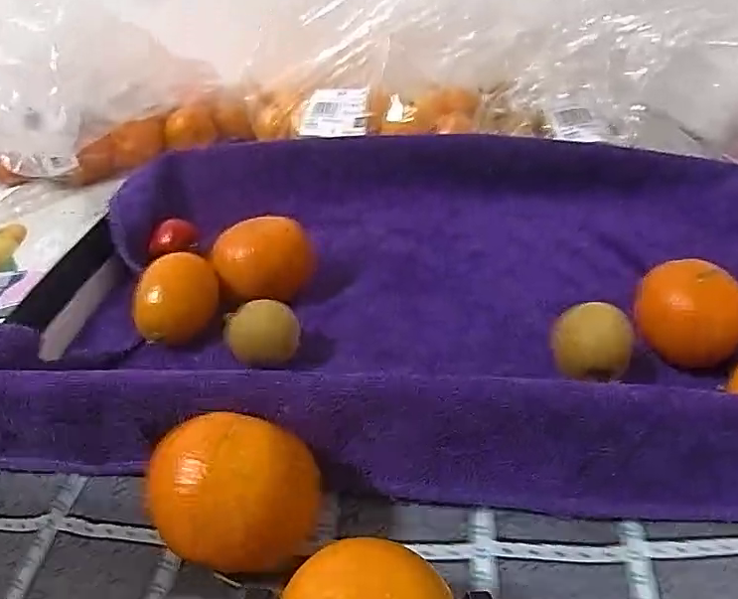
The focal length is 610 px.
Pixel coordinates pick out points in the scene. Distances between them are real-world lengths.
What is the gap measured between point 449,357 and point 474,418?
0.064m

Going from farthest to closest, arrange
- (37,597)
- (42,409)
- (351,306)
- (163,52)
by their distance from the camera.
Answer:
(163,52)
(351,306)
(42,409)
(37,597)

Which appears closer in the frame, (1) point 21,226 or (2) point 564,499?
(2) point 564,499

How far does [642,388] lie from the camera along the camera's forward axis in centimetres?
14.1

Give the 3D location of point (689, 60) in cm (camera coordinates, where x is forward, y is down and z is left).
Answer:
(30.4, -15.0, -18.0)

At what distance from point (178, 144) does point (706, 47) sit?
366 mm

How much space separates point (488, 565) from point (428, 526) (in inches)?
0.79

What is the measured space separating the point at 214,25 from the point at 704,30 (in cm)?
38.1

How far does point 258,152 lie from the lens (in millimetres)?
329

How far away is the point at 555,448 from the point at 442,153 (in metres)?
0.210

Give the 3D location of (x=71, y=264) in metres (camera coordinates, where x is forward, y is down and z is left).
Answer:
(0.244, -0.021, 0.127)

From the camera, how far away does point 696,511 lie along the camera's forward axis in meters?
0.143

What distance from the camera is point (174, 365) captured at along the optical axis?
21.7 cm

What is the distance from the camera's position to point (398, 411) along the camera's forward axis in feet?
0.486

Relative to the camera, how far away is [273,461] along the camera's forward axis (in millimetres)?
134

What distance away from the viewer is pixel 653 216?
294 mm

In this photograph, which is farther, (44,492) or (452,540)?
(44,492)

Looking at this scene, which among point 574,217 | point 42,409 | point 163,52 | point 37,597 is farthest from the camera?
point 163,52

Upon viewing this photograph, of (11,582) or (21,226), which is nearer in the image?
(11,582)

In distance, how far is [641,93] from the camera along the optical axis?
1.085ft

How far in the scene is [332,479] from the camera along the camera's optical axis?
0.159 metres

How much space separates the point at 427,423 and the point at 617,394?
0.157 ft

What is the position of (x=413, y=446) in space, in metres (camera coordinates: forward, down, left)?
(0.151, 0.037, -0.011)
